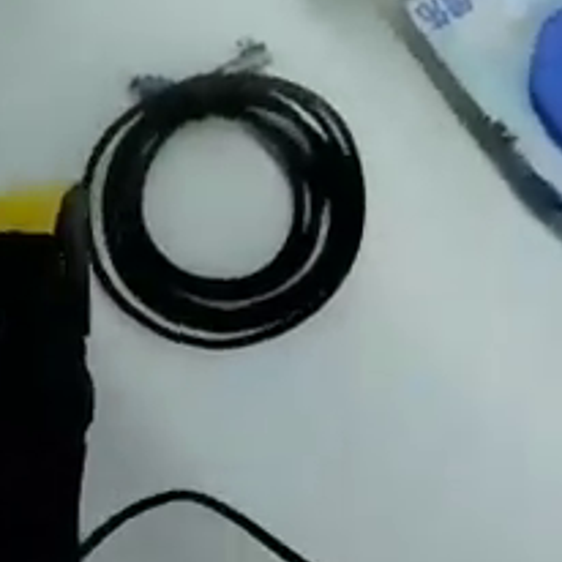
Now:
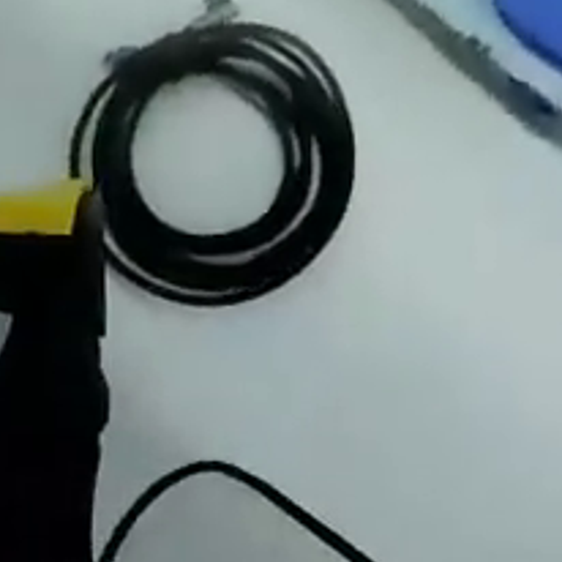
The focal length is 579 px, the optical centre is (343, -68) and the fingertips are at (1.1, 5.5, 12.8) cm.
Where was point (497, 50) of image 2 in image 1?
[523, 140]
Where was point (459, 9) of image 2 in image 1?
[493, 91]
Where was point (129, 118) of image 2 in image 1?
[147, 151]
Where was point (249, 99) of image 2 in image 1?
[268, 150]
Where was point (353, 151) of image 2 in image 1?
[363, 217]
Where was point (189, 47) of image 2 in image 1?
[217, 90]
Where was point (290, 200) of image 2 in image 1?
[295, 254]
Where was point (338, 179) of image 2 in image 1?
[346, 240]
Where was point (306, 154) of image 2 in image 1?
[317, 212]
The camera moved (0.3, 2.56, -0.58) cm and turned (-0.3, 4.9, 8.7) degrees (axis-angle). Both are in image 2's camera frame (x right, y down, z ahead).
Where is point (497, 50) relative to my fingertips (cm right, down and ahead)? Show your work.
Same point in image 1: (523, 140)
Lens distortion: too large to triangulate
Depth ≈ 23.7 cm
Right of the camera ≈ 6.6 cm
Down from the camera ≈ 5.0 cm
Offset = (right, down, depth) − fingertips = (6.6, 5.0, 23.7) − (1.1, 5.5, 12.8) = (5.5, -0.5, 10.9) cm
Would the fingertips close on that exact spot? no
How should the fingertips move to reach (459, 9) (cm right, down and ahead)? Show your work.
Same point in image 1: (493, 91)
Lens distortion: too large to triangulate
Depth ≈ 25.7 cm
Right of the camera ≈ 5.3 cm
Down from the camera ≈ 3.5 cm
Offset = (right, down, depth) − fingertips = (5.3, 3.5, 25.7) − (1.1, 5.5, 12.8) = (4.2, -2.0, 12.9) cm
Would the fingertips close on that exact spot? no
